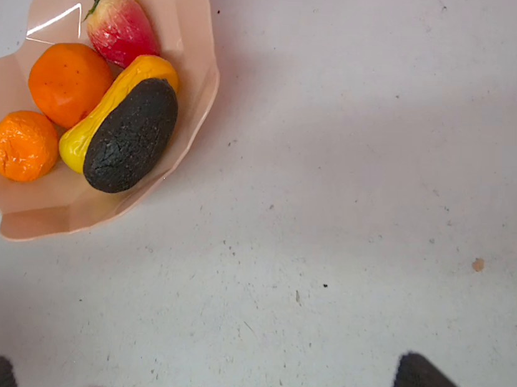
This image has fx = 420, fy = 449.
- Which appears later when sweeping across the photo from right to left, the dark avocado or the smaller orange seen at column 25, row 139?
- the smaller orange
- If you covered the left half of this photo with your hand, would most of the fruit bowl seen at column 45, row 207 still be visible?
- no
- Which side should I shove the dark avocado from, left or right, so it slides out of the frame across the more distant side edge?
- left
